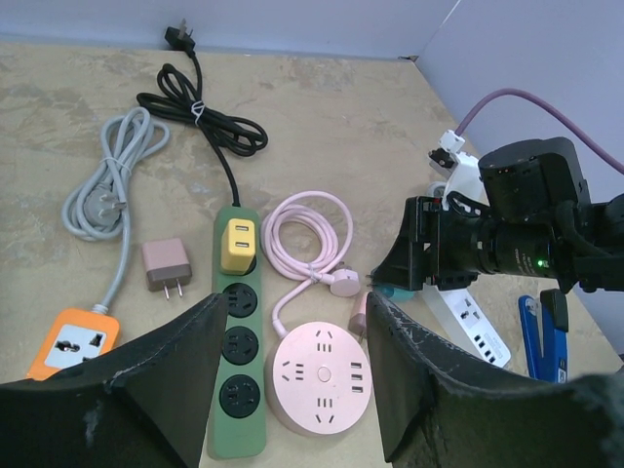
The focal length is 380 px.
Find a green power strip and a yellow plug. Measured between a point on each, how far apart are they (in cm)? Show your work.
Green power strip: at (237, 423), depth ≈ 32.3 cm
Yellow plug: at (237, 239), depth ≈ 35.5 cm
Gap across the image ≈ 15.8 cm
Depth gap = 35.5 - 32.3 = 3.2 cm
Total distance = √(gap across the image² + depth gap²) = √(15.8² + 3.2²) = 16.1 cm
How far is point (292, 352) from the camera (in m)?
0.374
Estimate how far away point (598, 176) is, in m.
0.643
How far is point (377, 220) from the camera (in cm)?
55.3
